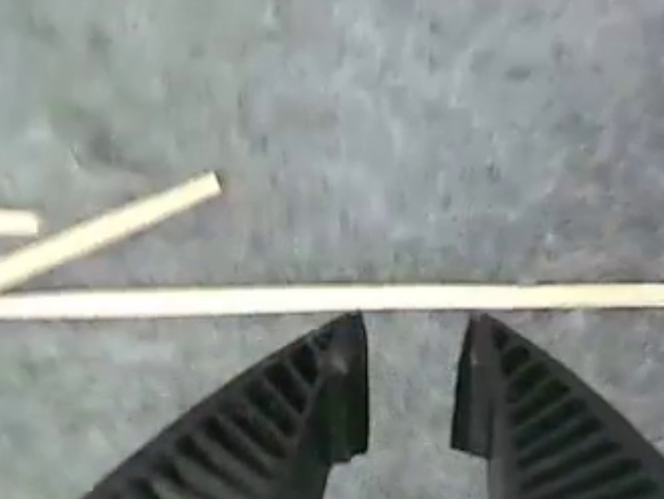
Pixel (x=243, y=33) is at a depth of 0.230 m.
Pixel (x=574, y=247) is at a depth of 0.230 m.
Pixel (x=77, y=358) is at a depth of 0.232 m.
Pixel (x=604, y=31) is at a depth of 0.228 m.
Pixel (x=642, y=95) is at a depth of 0.229 m.
